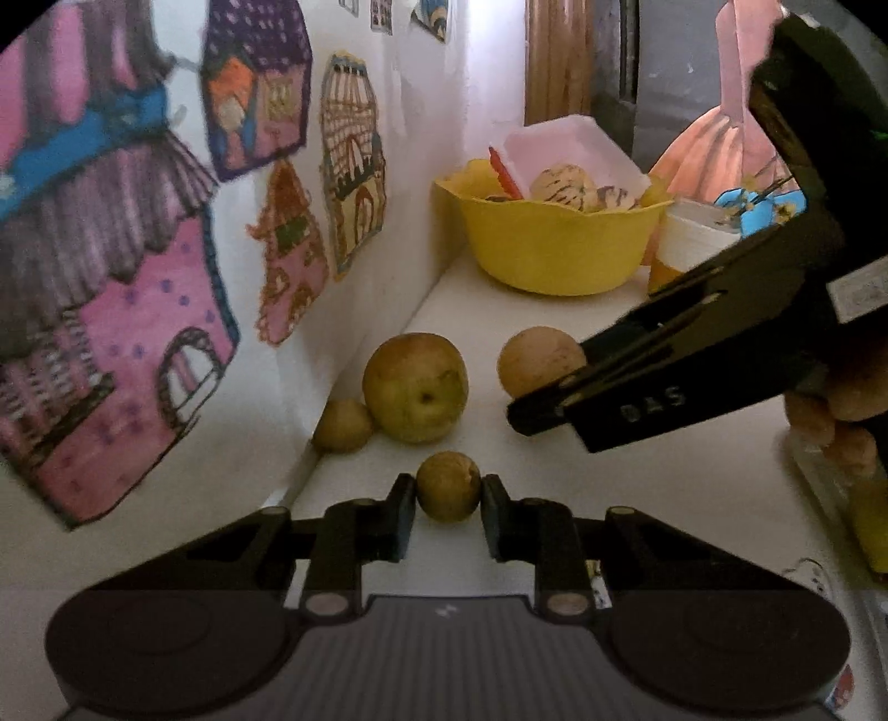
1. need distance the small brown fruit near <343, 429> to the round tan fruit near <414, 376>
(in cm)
4.3 cm
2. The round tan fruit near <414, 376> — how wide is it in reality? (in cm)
4.8 cm
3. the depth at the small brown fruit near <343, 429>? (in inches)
7.4 in
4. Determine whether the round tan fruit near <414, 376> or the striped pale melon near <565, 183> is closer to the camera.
the round tan fruit
